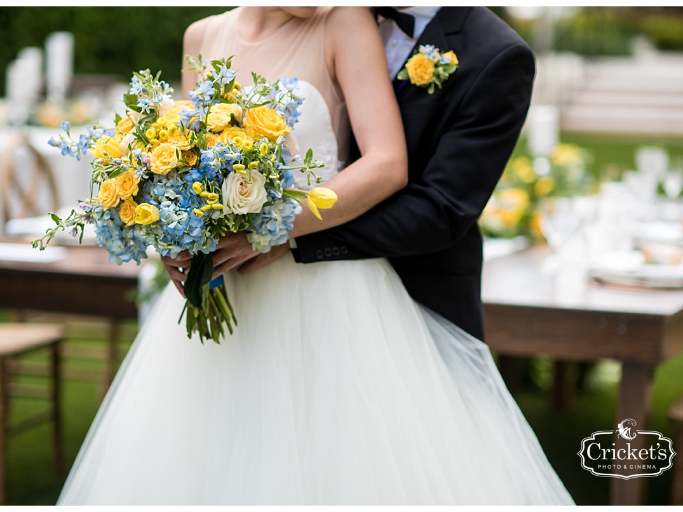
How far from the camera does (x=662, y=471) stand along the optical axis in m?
3.61

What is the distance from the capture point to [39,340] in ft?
11.4

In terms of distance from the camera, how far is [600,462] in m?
3.21

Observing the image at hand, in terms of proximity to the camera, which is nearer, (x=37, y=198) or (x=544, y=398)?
(x=544, y=398)

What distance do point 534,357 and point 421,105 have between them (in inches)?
120

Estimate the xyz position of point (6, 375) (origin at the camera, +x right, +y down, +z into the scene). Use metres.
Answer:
(-1.27, 0.45, 3.36)

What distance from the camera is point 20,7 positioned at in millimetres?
10926

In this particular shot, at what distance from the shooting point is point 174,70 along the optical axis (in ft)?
48.2

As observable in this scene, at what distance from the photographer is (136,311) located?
116 inches

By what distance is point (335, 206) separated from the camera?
177 centimetres

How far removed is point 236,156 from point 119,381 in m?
0.87

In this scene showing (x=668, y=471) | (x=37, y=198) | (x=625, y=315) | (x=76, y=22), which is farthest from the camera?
(x=76, y=22)

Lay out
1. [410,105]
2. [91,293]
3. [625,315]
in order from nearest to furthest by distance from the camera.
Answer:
1. [410,105]
2. [625,315]
3. [91,293]

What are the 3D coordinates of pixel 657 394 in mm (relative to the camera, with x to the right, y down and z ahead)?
(1638, 720, 4659)

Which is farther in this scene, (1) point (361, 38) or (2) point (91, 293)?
(2) point (91, 293)

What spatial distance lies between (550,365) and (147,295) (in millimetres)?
2810

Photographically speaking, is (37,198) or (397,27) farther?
(37,198)

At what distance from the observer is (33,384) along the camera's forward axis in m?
5.00

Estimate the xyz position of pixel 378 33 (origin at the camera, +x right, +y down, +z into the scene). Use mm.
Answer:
(77, -459, 1850)

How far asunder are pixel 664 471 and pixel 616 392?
118cm

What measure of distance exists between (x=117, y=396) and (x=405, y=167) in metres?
0.83

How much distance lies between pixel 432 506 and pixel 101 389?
10.5ft

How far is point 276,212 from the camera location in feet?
5.20
